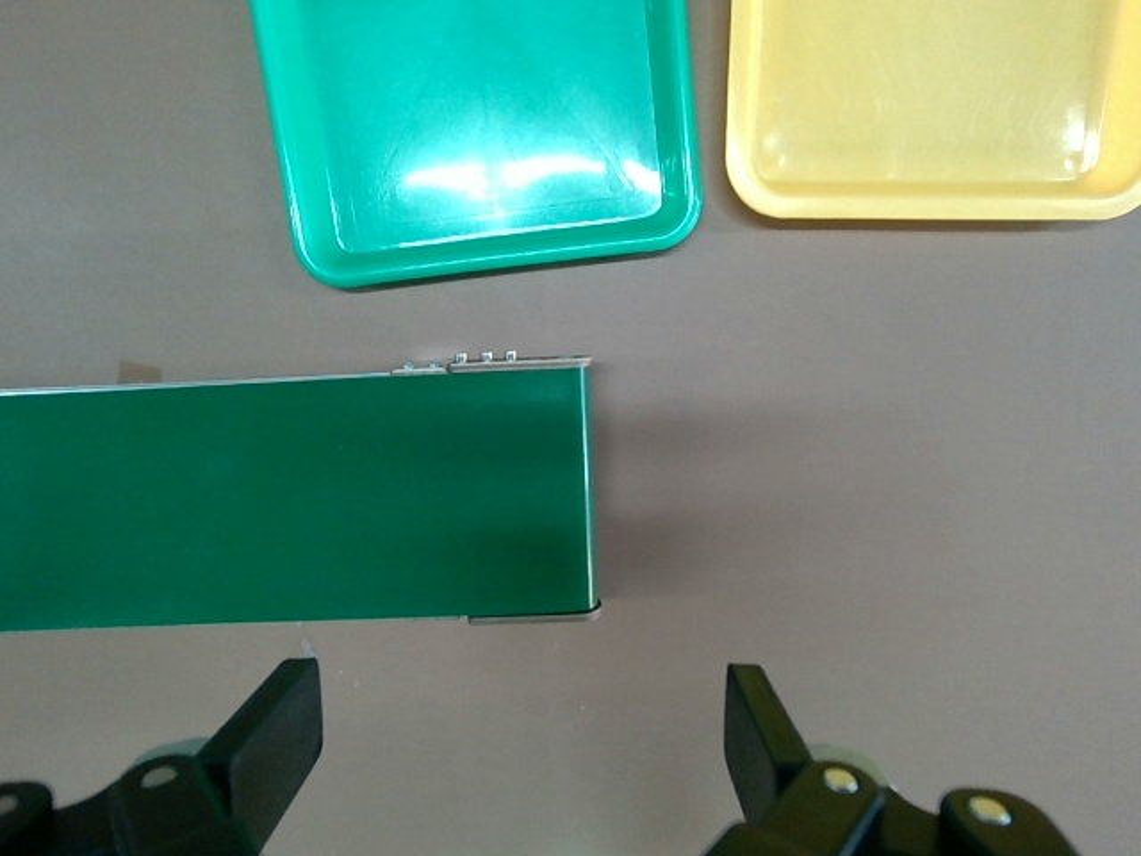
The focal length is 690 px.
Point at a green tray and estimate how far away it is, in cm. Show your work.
Location: (457, 134)
Edge pixels: (276, 145), (692, 111)
Apparent span = √((692 − 276)² + (145 − 111)²) = 417 px
True span ≈ 25.1 cm
Depth = focal length × true span ÷ apparent span = 690 × 25.1 ÷ 417 = 41.5 cm
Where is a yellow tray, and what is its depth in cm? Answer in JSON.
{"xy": [878, 107], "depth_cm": 42.6}
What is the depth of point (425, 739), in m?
0.52
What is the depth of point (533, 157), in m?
0.43
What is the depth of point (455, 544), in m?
0.41
